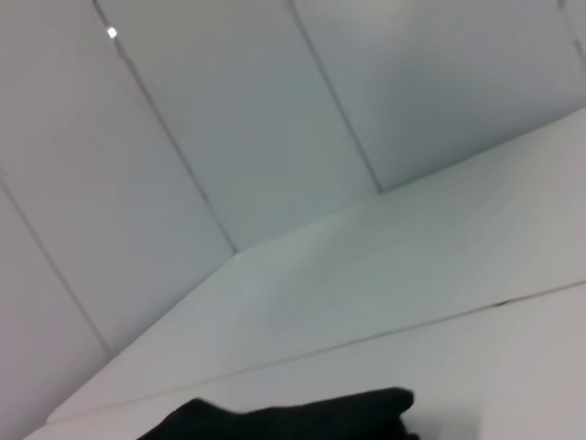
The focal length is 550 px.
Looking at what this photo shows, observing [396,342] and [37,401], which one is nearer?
[396,342]

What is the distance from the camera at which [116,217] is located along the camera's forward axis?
109.0cm

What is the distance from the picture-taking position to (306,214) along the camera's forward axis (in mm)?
1173

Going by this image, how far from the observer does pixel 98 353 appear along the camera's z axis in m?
0.988

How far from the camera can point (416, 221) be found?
798 millimetres

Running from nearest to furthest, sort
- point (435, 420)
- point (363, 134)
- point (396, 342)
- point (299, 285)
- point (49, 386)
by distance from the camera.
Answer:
1. point (435, 420)
2. point (396, 342)
3. point (299, 285)
4. point (49, 386)
5. point (363, 134)

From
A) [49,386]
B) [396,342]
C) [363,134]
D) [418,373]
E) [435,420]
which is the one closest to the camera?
[435,420]

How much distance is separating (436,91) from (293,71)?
0.273 metres

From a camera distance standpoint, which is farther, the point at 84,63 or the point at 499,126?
the point at 84,63

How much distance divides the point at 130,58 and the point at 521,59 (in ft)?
2.594

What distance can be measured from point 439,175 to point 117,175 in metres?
0.626

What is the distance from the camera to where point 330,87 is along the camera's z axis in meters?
1.045

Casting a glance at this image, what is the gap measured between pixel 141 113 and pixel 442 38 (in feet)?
2.117

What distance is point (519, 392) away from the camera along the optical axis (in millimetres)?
337

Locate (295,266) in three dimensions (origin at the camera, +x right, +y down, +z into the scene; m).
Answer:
(-0.005, 0.073, 0.917)

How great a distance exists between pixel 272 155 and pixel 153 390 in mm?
579

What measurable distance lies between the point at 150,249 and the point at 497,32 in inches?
29.59

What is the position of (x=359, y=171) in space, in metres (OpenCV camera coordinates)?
(0.119, -0.098, 1.085)

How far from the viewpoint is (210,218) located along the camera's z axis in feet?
4.161

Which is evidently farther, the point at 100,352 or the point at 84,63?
the point at 84,63

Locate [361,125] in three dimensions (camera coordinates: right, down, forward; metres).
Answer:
(0.118, -0.183, 1.047)

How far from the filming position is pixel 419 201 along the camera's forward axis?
2.931ft

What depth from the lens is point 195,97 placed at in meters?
1.179
